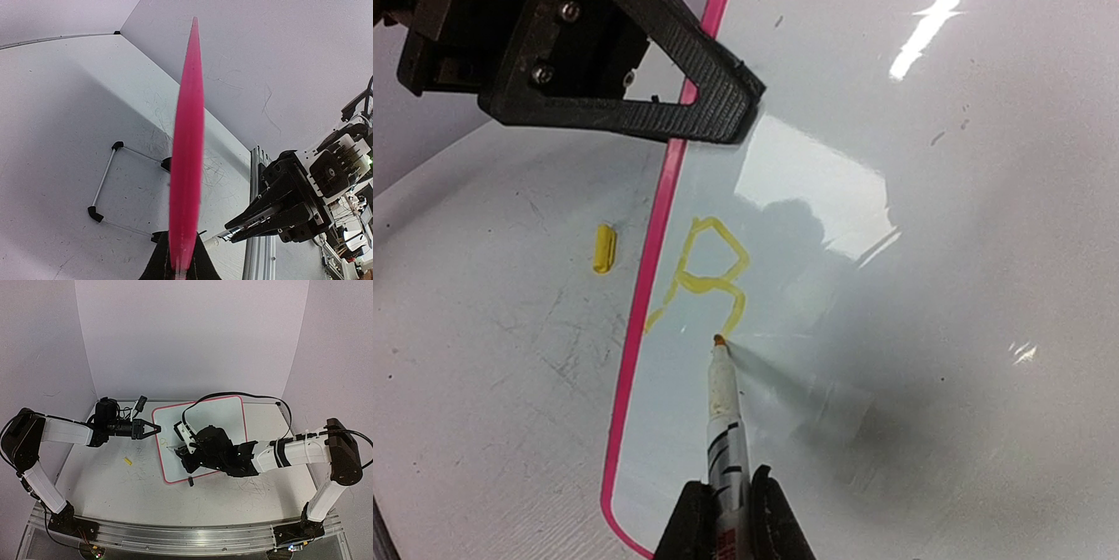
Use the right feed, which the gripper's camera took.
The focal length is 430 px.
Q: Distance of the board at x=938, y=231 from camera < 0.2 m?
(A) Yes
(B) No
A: (A) Yes
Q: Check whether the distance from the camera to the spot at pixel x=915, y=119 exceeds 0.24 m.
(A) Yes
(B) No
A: (B) No
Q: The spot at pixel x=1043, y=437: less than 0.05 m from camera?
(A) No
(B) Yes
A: (A) No
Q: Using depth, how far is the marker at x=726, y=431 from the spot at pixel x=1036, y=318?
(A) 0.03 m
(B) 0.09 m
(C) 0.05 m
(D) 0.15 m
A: (B) 0.09 m
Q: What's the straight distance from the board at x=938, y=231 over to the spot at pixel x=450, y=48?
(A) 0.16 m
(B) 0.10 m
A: (A) 0.16 m
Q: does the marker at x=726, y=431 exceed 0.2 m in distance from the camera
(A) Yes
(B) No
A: (B) No
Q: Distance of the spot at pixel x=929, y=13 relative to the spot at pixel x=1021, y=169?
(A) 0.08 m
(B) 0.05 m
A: (B) 0.05 m
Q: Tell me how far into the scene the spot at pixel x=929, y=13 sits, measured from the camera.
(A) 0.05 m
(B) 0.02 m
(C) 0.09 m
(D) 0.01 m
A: (C) 0.09 m
